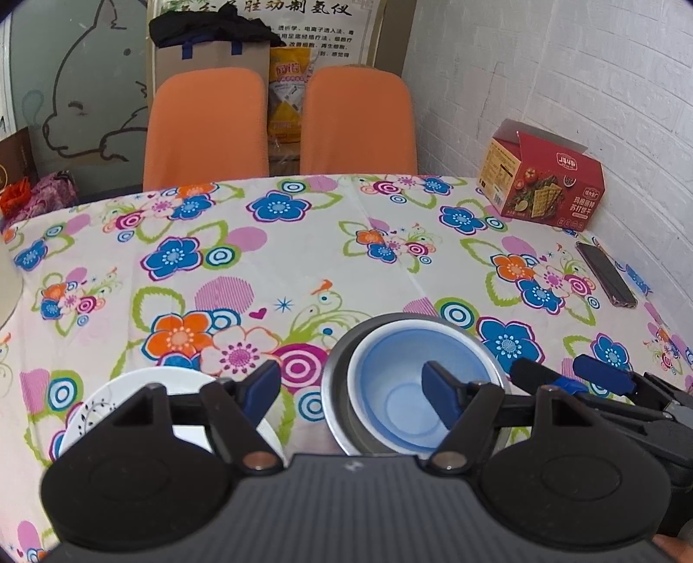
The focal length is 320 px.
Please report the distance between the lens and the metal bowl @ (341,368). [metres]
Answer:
Maybe 0.225 m.
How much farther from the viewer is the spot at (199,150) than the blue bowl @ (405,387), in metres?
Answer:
The spot at (199,150) is farther by 0.496 m.
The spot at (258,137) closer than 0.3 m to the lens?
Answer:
No
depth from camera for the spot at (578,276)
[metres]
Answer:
About 0.438 m from the camera.
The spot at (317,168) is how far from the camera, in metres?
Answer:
Maybe 0.906 m.
